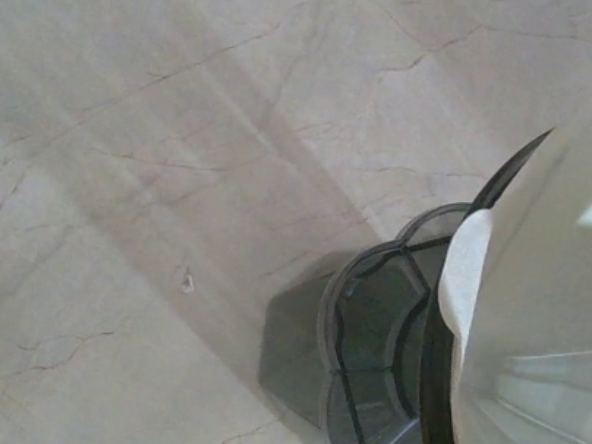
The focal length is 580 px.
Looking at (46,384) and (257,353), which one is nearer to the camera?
(46,384)

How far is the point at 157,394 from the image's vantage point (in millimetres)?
237

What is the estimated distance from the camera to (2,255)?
231mm

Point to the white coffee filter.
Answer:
(575, 233)

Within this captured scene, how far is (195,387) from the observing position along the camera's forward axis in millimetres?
241

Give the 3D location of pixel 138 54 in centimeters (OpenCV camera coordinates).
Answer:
(-7.0, -7.4, 26.1)

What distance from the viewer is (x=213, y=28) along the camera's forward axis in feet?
0.892

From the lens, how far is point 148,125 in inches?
10.08

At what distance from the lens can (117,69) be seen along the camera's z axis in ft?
0.843

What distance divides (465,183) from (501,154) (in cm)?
2.8

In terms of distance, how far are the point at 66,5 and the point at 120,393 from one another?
168 mm

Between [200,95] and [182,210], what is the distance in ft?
0.174

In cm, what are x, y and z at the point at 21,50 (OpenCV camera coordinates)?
(-11.6, -7.2, 24.8)

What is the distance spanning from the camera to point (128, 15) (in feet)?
0.861

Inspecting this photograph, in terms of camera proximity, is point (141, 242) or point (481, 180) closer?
point (141, 242)

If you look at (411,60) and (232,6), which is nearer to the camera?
(232,6)

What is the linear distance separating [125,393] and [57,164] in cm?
9.9

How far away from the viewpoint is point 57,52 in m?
0.252
